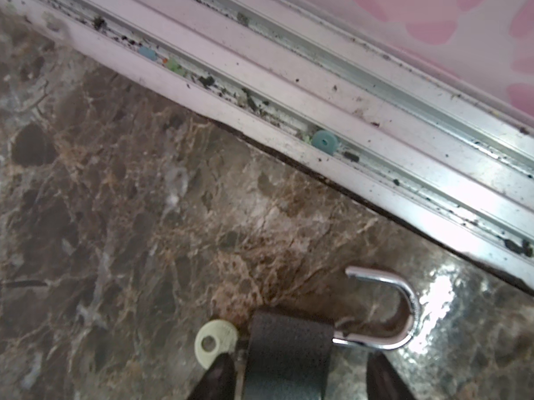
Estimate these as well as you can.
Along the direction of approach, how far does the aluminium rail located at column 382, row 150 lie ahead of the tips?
59 millimeters.
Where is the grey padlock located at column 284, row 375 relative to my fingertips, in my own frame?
Left by 4 millimeters, down by 9 millimeters, forward by 4 millimeters.
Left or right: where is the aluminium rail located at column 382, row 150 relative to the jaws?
Right.
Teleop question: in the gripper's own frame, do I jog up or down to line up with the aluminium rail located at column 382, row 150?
Up.
